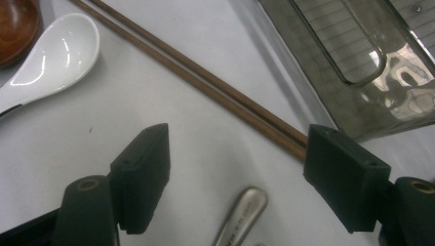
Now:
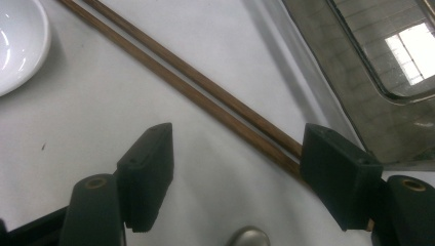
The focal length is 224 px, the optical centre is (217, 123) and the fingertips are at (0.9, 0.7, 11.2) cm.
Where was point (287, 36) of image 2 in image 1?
[275, 44]
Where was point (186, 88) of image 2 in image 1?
[199, 84]
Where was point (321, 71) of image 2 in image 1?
[301, 69]
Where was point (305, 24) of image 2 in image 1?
[288, 35]
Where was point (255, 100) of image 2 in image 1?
[253, 92]
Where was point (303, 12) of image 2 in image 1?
[286, 27]
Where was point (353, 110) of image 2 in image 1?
[327, 98]
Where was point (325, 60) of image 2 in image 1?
[304, 62]
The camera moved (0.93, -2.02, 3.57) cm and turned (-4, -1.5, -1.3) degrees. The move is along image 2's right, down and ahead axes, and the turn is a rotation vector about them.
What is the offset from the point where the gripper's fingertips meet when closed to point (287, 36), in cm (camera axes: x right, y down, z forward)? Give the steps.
In image 1: (275, 44)
Lens distortion: small
Without the rotation = (275, 44) rotated by (4, 1.5, 1.3) degrees = (285, 27)
Shift in y = 27 - 36 = -9 px, too small to triangulate
Estimated depth ≈ 13.5 cm
Right of the camera = (x - centre x) · depth / focal length = (287 - 217) · 13.5 / 224 = 4.2 cm
Down from the camera = (y - centre y) · depth / focal length = (36 - 123) · 13.5 / 224 = -5.2 cm
From the fingertips = (right, down, depth) - fingertips = (4.2, -5.2, 13.5) - (0.9, 0.7, 11.2) = (3.3, -5.9, 2.3) cm
If I closed now, would that point be between the fingertips? no
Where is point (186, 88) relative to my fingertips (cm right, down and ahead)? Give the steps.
In image 1: (199, 84)
Lens distortion: small
Without the rotation = (199, 84) rotated by (4, 1.5, 1.3) degrees = (206, 67)
Shift in y = 67 - 88 = -21 px
Pixels from centre = 67 - 123 = -56 px
Depth = (focal length · move down - pixels from centre · move ahead) / shift = (224 · (-2.02) - (-56) · 3.57) / (-21) = (-452.48 - (-199.92)) / (-21) = -252.56 / (-21) = 12.0 cm
Right of the camera = (x - centre x) · depth / focal length = (186 - 217) · 12.0 / 224 = -1.7 cm
Down from the camera = (y - centre y) · depth / focal length = (88 - 123) · 12.0 / 224 = -1.9 cm
From the fingertips = (right, down, depth) - fingertips = (-1.7, -1.9, 12.0) - (0.9, 0.7, 11.2) = (-2.6, -2.6, 0.8) cm
If I closed now, would that point be between the fingertips? no
